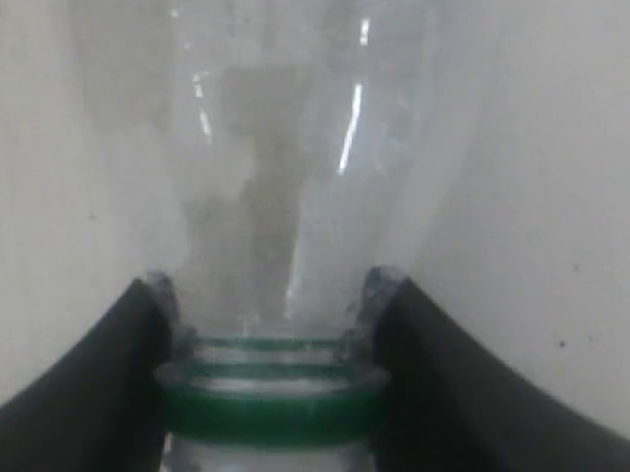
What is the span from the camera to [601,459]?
2.94 inches

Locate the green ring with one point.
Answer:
[268, 408]

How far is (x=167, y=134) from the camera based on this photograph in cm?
15.3

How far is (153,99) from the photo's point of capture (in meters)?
0.15

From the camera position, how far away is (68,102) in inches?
6.12

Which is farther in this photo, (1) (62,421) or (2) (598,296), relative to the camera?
(2) (598,296)

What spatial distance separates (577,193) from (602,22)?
1.24 inches

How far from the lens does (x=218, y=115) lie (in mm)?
151

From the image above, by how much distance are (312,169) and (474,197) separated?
3.3 cm

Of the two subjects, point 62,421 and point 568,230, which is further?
point 568,230

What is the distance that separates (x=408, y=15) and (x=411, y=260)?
50 millimetres

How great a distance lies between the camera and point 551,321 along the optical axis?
140 millimetres

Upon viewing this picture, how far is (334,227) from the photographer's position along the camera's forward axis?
15.0 centimetres

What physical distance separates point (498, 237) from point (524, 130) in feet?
0.07

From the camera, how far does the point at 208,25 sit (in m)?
0.15

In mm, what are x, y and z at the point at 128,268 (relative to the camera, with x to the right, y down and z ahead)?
(-40, 7, 154)

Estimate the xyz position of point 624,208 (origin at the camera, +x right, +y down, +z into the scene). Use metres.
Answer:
(0.056, -0.005, 0.136)

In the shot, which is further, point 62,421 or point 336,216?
point 336,216
